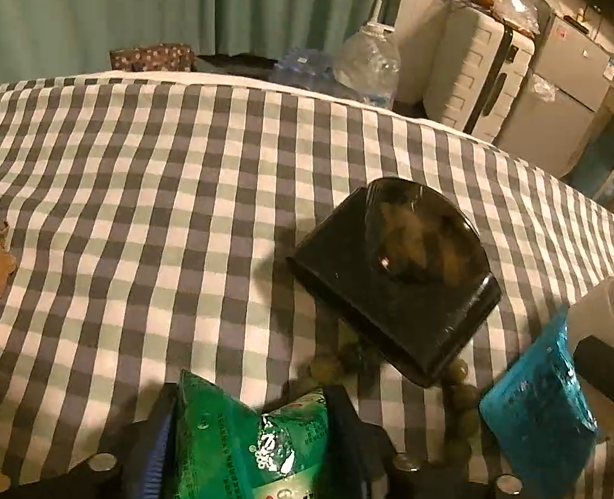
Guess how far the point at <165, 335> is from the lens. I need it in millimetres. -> 125 millimetres
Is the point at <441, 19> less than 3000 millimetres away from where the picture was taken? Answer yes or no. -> yes
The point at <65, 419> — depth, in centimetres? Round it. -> 10 centimetres
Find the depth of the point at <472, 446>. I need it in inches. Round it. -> 5 inches
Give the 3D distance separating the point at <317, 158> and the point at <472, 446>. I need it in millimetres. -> 159 millimetres
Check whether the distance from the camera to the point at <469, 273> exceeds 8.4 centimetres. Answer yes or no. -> yes
